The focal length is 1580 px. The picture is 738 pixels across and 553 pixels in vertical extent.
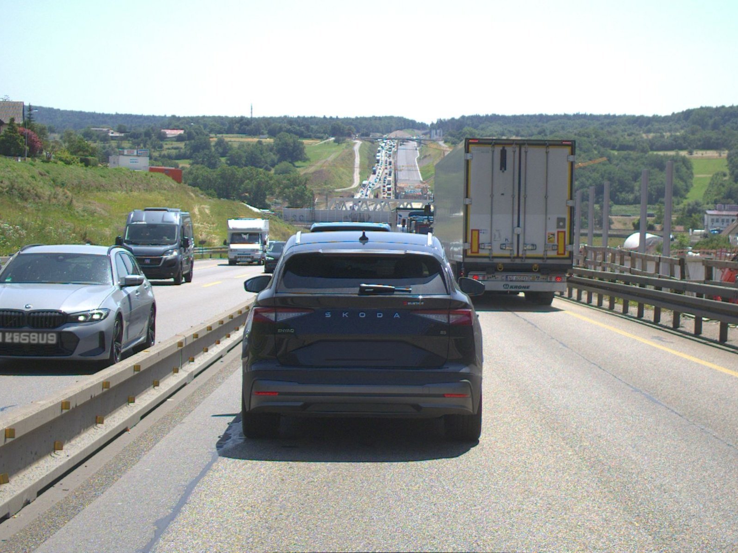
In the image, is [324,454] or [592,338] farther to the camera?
[592,338]

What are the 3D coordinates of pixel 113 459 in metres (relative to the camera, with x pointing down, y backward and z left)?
(1.27, -11.10, 1.79)

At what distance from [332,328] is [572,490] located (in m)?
2.05

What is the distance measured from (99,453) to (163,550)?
10.3ft

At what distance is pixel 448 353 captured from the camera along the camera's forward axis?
1100 centimetres

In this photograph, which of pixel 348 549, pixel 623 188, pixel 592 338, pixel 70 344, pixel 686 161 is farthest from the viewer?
pixel 623 188

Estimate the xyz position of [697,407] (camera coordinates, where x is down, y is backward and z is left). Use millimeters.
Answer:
(1250, -15136, -3155)

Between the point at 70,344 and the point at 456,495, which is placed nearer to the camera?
the point at 456,495

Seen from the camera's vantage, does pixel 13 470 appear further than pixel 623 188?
No

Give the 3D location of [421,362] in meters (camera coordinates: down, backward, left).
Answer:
(0.59, -10.95, -0.36)

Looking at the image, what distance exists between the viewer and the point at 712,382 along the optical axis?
18136 mm

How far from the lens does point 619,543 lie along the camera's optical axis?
8.23m

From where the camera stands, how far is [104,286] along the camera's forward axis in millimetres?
19342

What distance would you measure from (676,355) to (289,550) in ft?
50.3

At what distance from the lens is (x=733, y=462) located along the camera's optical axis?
1142cm

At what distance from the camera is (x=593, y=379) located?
18.2 meters

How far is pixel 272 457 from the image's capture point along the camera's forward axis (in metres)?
11.2

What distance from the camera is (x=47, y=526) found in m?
8.53

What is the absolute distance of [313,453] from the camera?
452 inches

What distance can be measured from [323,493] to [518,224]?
27.5 meters

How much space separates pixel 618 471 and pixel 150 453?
11.1 feet

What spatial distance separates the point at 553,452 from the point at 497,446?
48 centimetres

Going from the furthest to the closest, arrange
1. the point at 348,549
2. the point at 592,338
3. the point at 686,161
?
1. the point at 686,161
2. the point at 592,338
3. the point at 348,549
